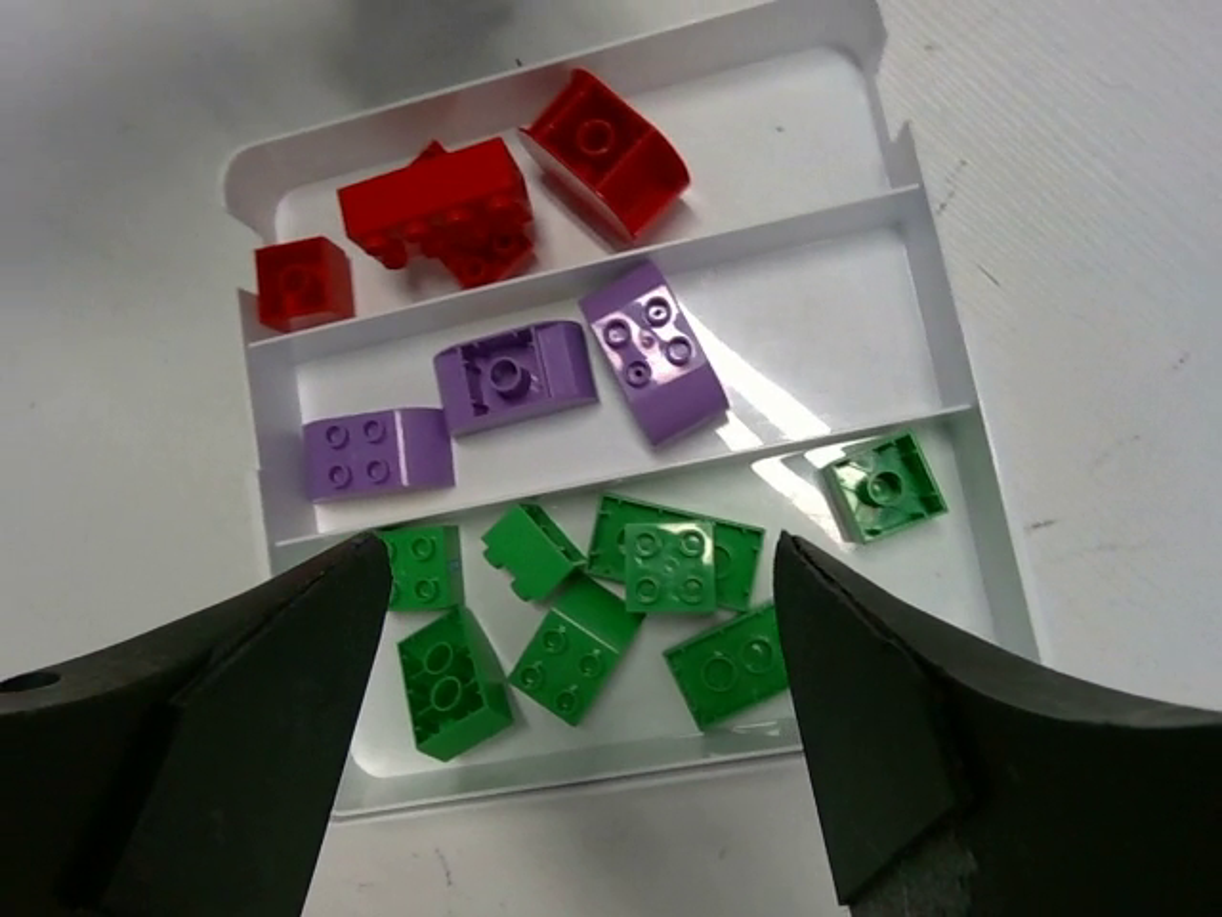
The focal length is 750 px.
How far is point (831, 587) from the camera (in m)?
0.11
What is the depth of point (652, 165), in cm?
27.3
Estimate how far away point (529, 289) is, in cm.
29.0
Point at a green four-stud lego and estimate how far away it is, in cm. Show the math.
Pixel: (669, 554)
Edges: (670, 522), (670, 612)
Size in pixels = 612 - 522 = 90 px
Physical size: about 3.1 cm
Distance = focal length * physical size / size in pixels = 750 * 3.1 / 90 = 25.8 cm
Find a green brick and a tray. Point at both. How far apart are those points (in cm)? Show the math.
Green brick: pixel (728, 669), depth: about 28.1 cm
Tray: pixel (799, 256), depth: about 29.6 cm
Difference across the image: about 16.2 cm
Depth difference = 29.6 - 28.1 = 1.5 cm
Distance = sqrt(difference across the image^2 + depth difference^2) = sqrt(16.2^2 + 1.5^2) = 16.3 cm
